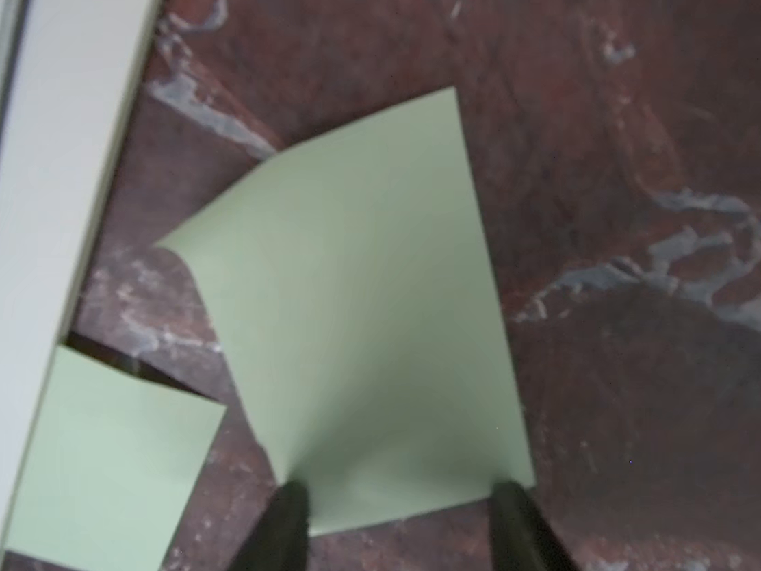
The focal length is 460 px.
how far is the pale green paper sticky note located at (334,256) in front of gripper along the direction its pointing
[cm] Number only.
0.7
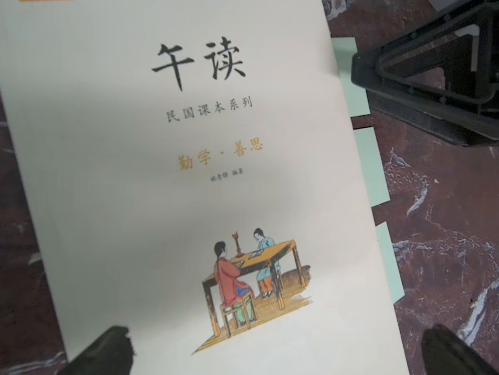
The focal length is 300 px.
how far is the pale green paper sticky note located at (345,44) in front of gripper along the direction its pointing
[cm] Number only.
17.2
